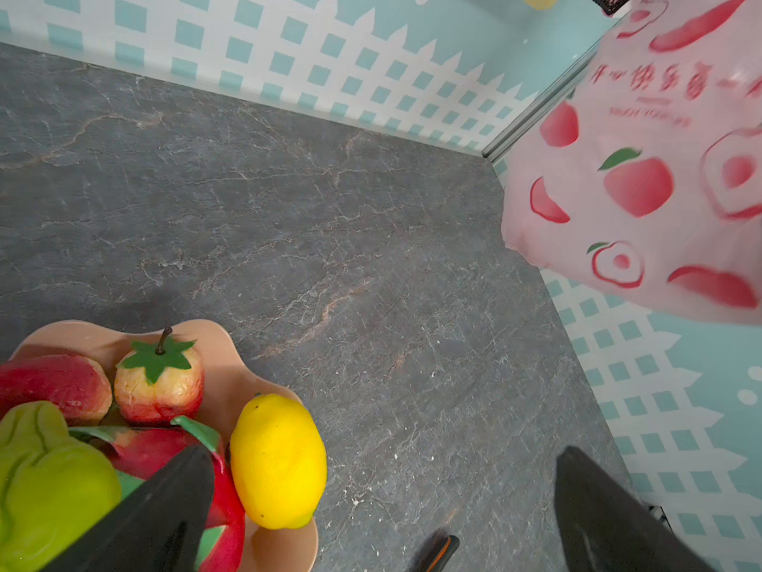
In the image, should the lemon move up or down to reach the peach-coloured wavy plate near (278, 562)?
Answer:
down
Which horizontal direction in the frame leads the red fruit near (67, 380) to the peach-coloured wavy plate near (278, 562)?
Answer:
right
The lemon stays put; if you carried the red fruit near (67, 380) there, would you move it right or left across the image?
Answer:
right
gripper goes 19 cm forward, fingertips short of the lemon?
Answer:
no
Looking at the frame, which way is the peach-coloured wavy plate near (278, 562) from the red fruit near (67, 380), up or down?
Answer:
down
